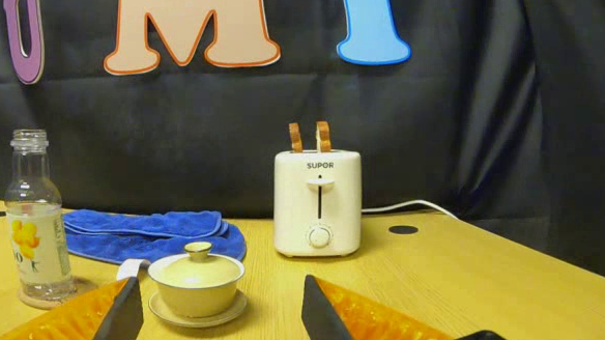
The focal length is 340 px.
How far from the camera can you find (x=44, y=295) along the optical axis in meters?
0.248

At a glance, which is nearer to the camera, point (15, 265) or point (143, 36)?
point (15, 265)

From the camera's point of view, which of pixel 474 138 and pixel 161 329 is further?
pixel 474 138

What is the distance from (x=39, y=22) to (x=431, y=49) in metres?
0.860

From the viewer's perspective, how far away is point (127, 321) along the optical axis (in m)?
0.110

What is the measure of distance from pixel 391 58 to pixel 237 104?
1.158 ft

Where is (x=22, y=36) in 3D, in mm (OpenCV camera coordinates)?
(-643, -351, 510)

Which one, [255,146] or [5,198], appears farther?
[255,146]

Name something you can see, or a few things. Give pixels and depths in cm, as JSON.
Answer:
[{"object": "lidded teacup", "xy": [197, 280], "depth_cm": 26.6}, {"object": "white toaster", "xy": [318, 204], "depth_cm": 47.2}, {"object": "bottle", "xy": [38, 225], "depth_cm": 23.9}]

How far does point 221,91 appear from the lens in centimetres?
64.9

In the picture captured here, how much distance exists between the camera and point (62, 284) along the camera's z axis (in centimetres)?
26.6

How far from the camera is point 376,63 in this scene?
673 mm

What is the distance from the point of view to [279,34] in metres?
0.644

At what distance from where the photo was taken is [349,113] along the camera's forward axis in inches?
27.17

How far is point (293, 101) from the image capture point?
0.677 metres

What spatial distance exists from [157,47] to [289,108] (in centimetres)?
31.7

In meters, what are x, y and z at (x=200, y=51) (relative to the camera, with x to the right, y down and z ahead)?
(-0.204, -0.279, 0.620)

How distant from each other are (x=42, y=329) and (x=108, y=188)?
0.703 m
